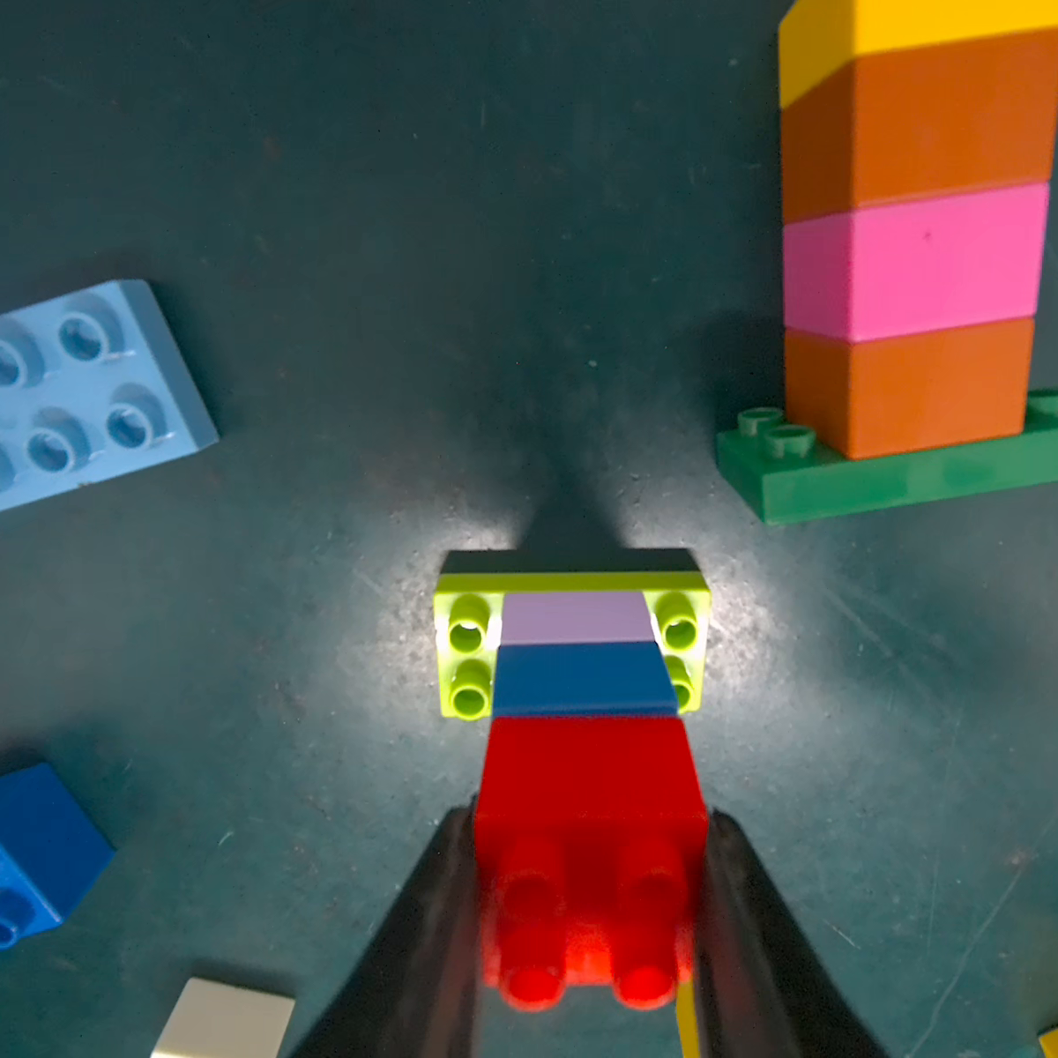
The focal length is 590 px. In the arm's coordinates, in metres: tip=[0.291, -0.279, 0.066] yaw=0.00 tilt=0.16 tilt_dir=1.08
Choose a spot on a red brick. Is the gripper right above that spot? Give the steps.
Red brick: pixel (590, 805)
Where the gripper would land: (593, 849)
Error right in the image ≈ -0.001 m
Error up in the image ≈ 0.021 m
Image right, in the arm's axes = (cos(yaw), sin(yaw)) = (cos(0.00), sin(0.00)) = (1.000, 0.000)
Image up, in the arm's axes = (-sin(yaw), cos(yaw)) = (0.000, 1.000)
Move = error right * image right + error up * image up = -0.001 * (1.000, 0.000) + 0.021 * (0.000, 1.000) = (-0.001, 0.021) m
Target = tip + move = (0.291, -0.279) + (-0.001, 0.021) = (0.290, -0.258) m
Distance to move = sqrt((-0.001)^2 + 0.021^2) = 0.021 m
Lined up (within 0.02 m)? 0.021 >= 0.02, so no
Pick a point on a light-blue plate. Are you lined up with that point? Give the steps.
Light-blue plate: pixel (7, 403)
Where the gripper would land: (593, 849)
Error right in the image ≈ -0.107 m
Error up in the image ≈ 0.062 m
Image right, in the arm's axes = (cos(yaw), sin(yaw)) = (cos(0.00), sin(0.00)) = (1.000, 0.000)
Image up, in the arm's axes = (-sin(yaw), cos(yaw)) = (0.000, 1.000)
Move = error right * image right + error up * image up = -0.107 * (1.000, 0.000) + 0.062 * (0.000, 1.000) = (-0.107, 0.062) m
Target = tip + move = (0.291, -0.279) + (-0.107, 0.062) = (0.184, -0.217) m
Distance to move = sqrt((-0.107)^2 + 0.062^2) = 0.124 m
Lined up (within 0.02 m)? 0.124 >= 0.02, so no
